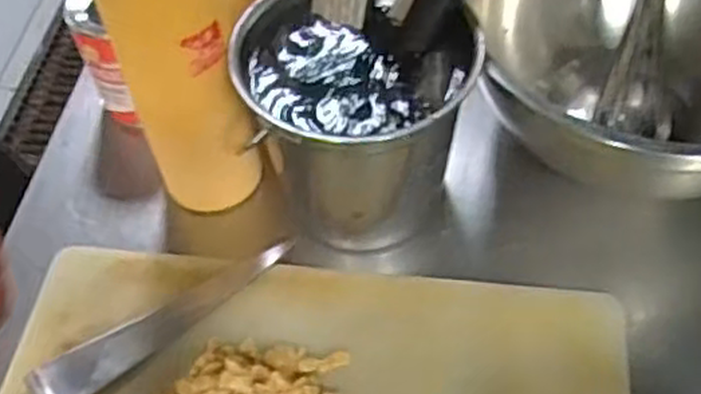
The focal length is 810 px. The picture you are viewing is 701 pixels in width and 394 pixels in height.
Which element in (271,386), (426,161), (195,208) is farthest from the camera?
(195,208)

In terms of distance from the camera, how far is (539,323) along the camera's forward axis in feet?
1.724

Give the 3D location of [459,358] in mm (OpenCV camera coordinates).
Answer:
(70, 104, 526)

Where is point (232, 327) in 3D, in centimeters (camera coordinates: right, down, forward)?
(-8.1, 9.0, 55.8)

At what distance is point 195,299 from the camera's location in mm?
575

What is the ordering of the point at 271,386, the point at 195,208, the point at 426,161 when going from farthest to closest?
1. the point at 195,208
2. the point at 426,161
3. the point at 271,386

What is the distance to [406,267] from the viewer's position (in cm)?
62.5

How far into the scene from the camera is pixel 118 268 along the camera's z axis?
59.0 centimetres

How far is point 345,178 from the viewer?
55.6 centimetres

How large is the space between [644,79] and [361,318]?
29.4 cm

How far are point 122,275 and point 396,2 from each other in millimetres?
275

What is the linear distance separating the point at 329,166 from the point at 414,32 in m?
0.106

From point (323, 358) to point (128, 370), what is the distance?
13.0 cm

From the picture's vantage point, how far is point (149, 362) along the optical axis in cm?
53.8

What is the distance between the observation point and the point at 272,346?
0.542 metres

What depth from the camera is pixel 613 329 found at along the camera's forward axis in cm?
52.7

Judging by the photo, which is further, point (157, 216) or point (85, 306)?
point (157, 216)

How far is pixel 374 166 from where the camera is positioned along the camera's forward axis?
21.47 inches

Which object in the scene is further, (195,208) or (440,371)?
(195,208)

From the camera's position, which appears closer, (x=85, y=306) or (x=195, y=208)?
(x=85, y=306)

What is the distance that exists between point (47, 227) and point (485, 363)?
1.163 feet

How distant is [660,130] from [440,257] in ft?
0.611

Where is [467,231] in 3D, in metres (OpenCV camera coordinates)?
(0.087, 0.026, 0.611)
